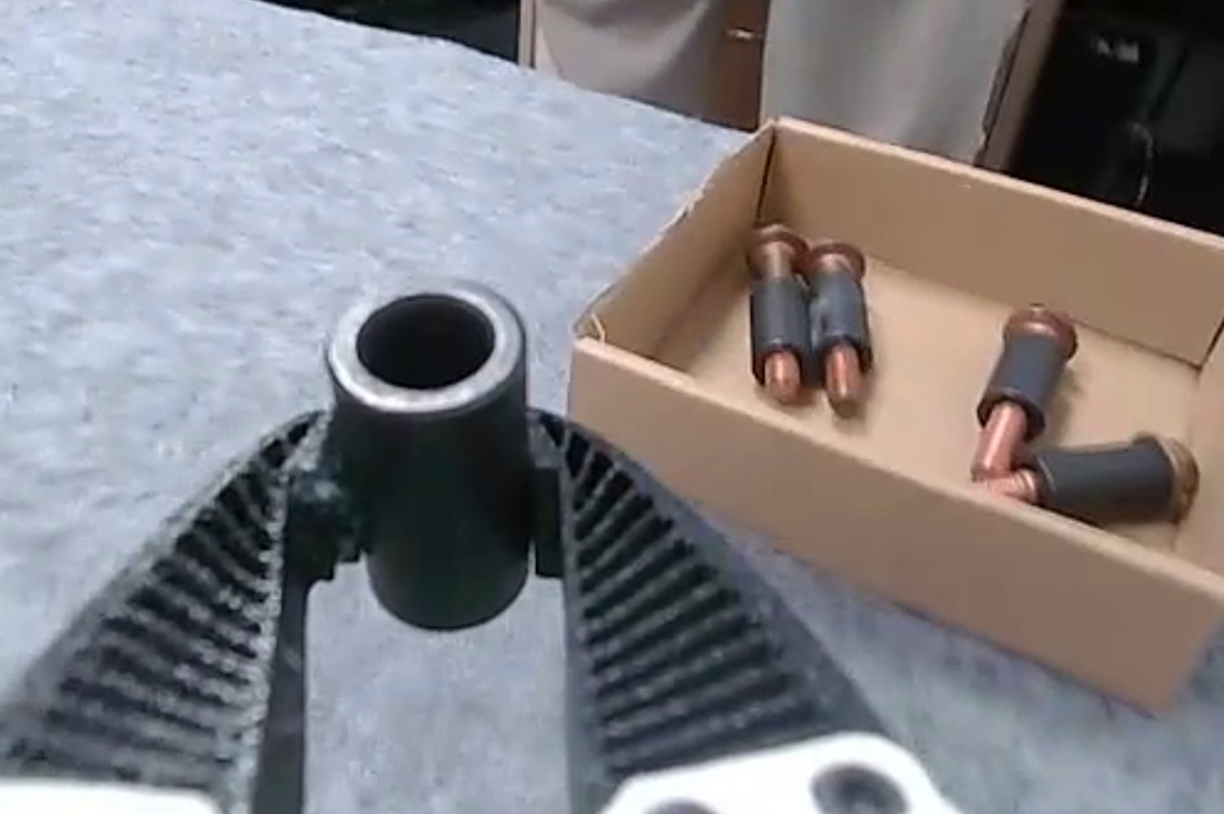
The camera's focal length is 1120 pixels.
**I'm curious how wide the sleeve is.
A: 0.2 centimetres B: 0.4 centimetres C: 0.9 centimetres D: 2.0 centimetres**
D

